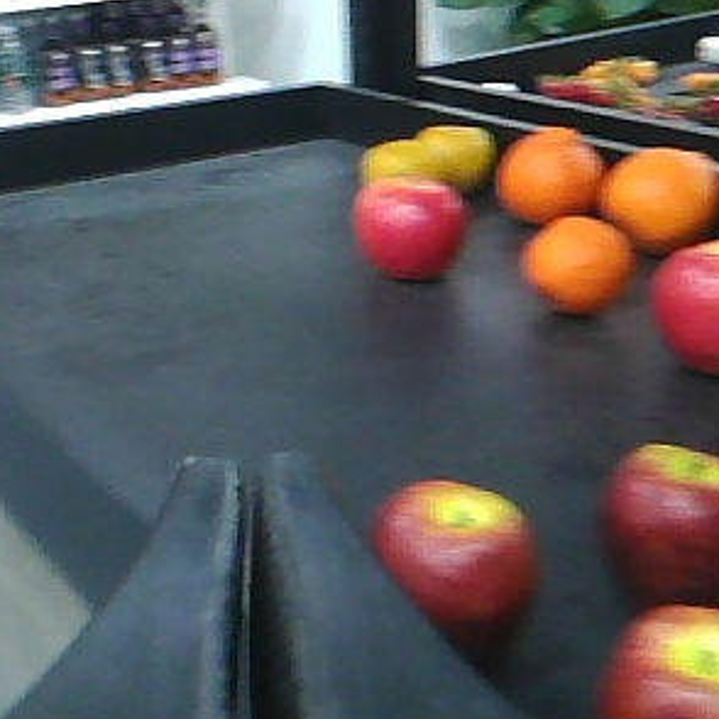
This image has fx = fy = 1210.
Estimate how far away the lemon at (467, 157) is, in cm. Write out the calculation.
True span ≈ 7.0 cm
Edge pixels: (446, 126), (483, 180)
Span in pixels = √((483 - 446)² + (180 - 126)²) = 65 px
Depth = focal length · true span / span in pixels = 1210 · 7.0 / 65 = 130.3 cm
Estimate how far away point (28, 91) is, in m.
3.125
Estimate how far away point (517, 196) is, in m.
1.174
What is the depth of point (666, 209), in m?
1.052
